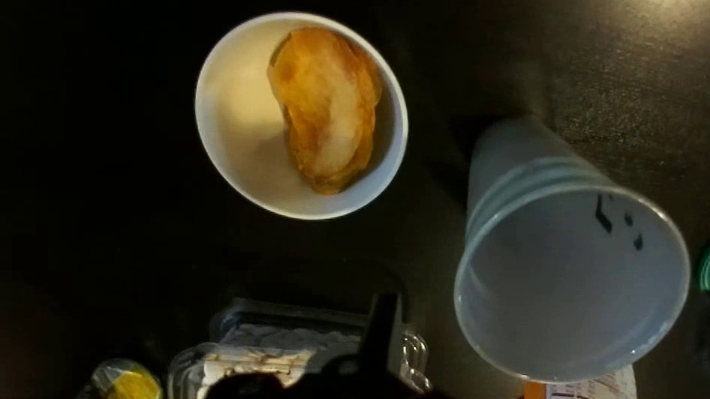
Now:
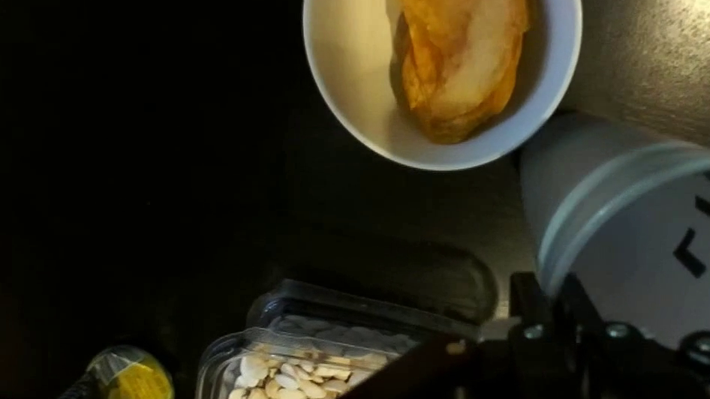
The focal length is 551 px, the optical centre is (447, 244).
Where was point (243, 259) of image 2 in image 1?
[200, 284]
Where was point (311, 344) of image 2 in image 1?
[255, 349]
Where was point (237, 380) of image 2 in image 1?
[203, 380]
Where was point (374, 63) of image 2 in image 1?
[273, 131]
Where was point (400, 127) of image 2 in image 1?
[293, 184]
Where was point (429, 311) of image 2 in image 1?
[355, 311]
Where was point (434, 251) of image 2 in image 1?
[350, 265]
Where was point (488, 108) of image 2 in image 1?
[355, 166]
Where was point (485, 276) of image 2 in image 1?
[396, 280]
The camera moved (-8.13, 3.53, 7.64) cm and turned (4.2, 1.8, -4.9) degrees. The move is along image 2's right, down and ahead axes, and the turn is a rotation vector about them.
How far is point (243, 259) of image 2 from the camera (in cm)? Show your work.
Match in image 1: (200, 284)
Lens distortion: small
Corrected for the turn = (200, 284) rotated by (-4.2, -1.8, 4.9) degrees = (173, 303)
Shift in x = 173 - 243 = -70 px
Pixels from centre = 173 - 447 = -274 px
Depth = (focal length × move right - pixels from centre × move ahead) / shift = (551 × (-8.13) - (-274) × 7.64) / (-70) = (-4479.63 - (-2093.36)) / (-70) = -2386.27 / (-70) = 34.1 cm
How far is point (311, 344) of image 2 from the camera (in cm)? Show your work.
Match in image 1: (255, 349)
Lens distortion: small
Corrected for the turn = (255, 349) rotated by (-4.2, -1.8, 4.9) degrees = (222, 375)
Shift in x = 222 - 311 = -89 px
Pixels from centre = 222 - 447 = -225 px
Depth = (focal length × move right - pixels from centre × move ahead) / shift = (551 × (-8.13) - (-225) × 7.64) / (-89) = (-4479.63 - (-1719)) / (-89) = -2760.63 / (-89) = 31.0 cm
